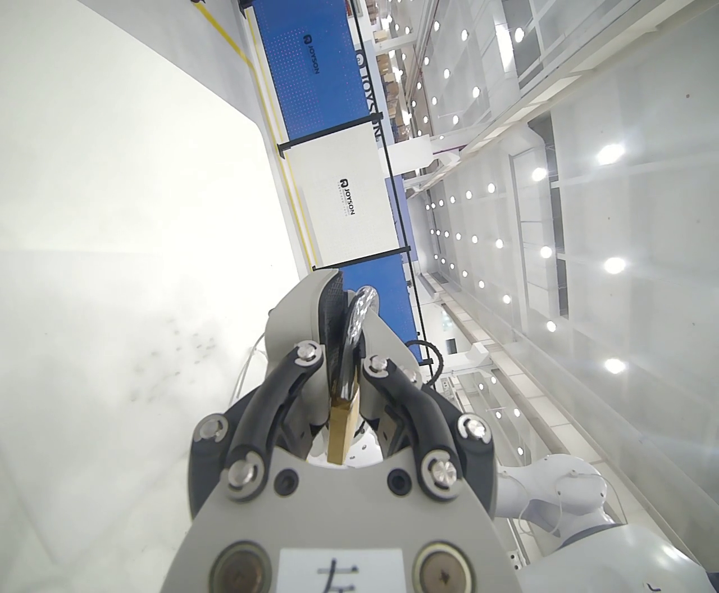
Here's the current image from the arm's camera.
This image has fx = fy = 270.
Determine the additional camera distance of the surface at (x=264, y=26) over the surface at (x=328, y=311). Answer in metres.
It's 2.4 meters deeper.
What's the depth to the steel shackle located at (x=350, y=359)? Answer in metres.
It's about 0.1 meters away.
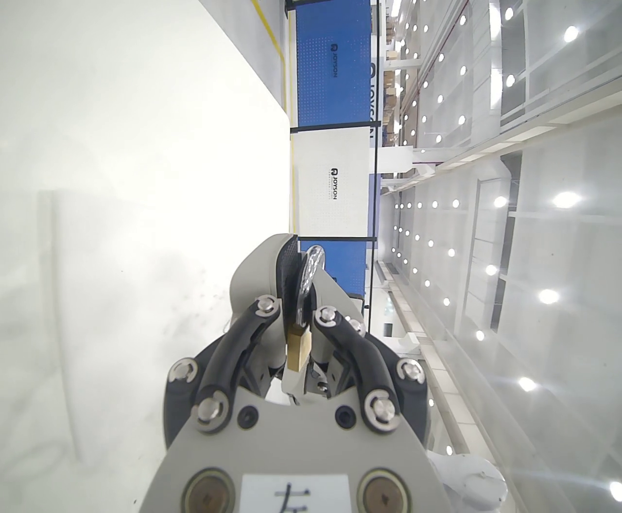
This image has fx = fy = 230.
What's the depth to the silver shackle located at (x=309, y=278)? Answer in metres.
It's about 0.1 meters away.
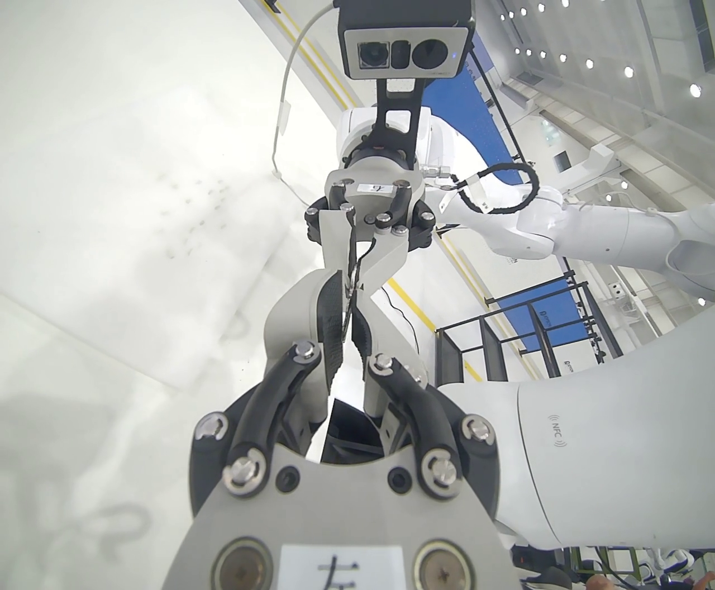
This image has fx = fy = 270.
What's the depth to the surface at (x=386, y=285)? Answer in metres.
It's about 2.0 meters away.
